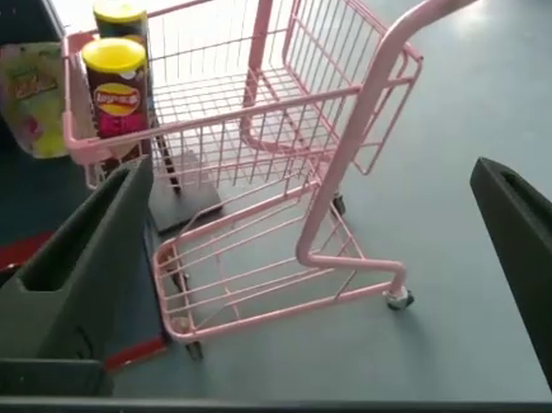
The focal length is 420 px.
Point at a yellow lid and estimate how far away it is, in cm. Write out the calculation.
Position in the image: (111, 53)
Edges: (83, 55), (145, 55)
Size in pixels = 145 − 83 = 62 px
Actual size ≈ 6.8 cm
Distance = focal length × actual size ÷ size in pixels = 420 × 6.8 ÷ 62 = 46.1 cm
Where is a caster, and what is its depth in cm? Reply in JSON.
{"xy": [396, 303], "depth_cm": 109.0}
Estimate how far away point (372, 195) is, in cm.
138.4
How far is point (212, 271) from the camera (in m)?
1.18
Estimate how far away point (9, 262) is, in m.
0.69
